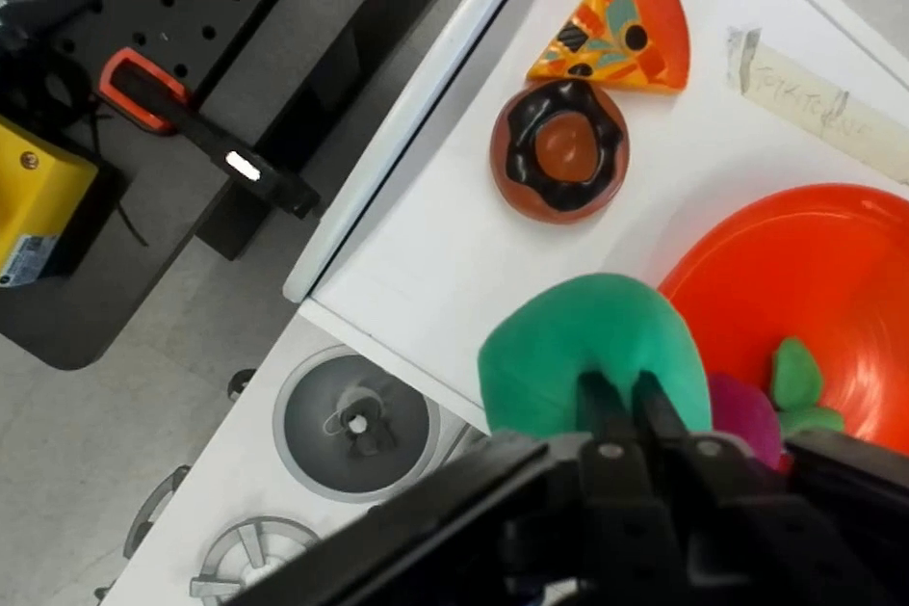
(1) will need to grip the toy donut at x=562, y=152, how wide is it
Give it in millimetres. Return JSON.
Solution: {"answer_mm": 58}
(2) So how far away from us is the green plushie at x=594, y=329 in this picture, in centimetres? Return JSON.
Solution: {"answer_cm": 17.4}
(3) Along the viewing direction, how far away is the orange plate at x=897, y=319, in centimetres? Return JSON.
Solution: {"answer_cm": 34.7}
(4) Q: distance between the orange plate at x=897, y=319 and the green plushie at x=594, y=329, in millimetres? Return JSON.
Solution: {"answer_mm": 244}
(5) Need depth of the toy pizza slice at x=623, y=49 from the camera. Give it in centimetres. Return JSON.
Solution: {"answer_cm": 29.5}
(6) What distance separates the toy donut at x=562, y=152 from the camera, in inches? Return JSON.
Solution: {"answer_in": 11.5}
